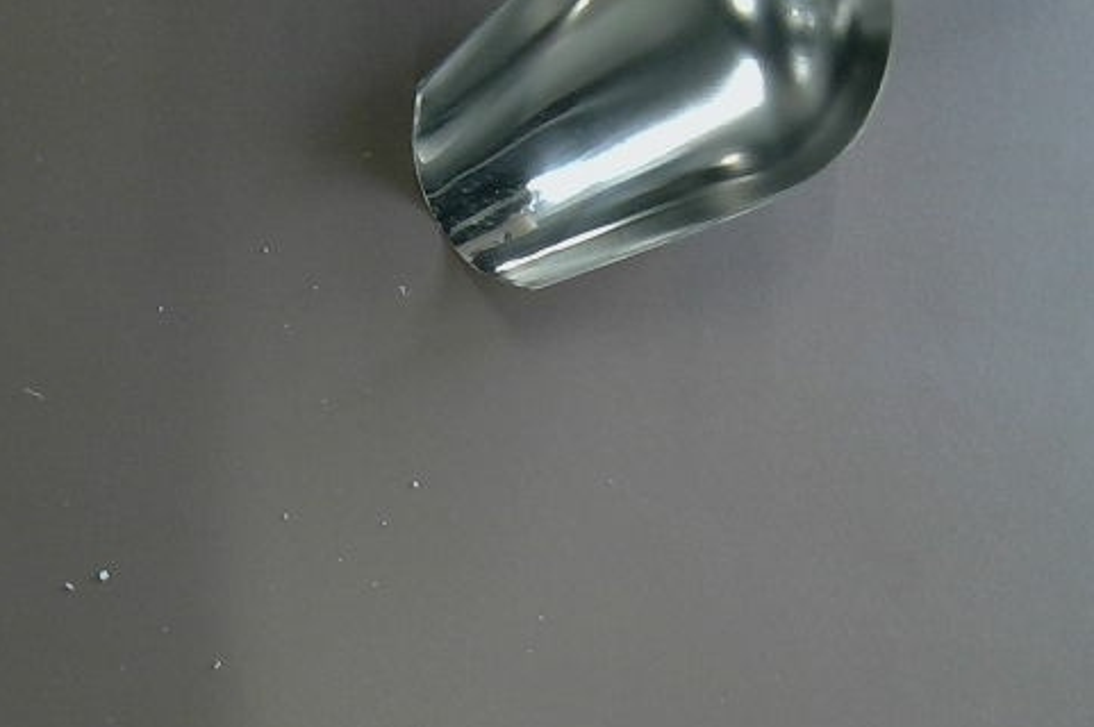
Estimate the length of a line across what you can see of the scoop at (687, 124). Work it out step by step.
Actual size ≈ 13.6 cm
Opposite edges: (412, 124), (863, 124)
Size in the image = 863 - 412 = 451 px
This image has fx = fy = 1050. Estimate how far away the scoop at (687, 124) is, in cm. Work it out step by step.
Depth = focal length * actual size / size in the image = 1050 * 13.6 / 451 = 31.7 cm
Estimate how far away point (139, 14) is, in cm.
32.2
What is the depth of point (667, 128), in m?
0.322
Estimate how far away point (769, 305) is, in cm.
35.5
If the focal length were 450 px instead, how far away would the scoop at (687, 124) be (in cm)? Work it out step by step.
Depth = focal length * actual size / size in the image = 450 * 13.6 / 451 = 13.6 cm
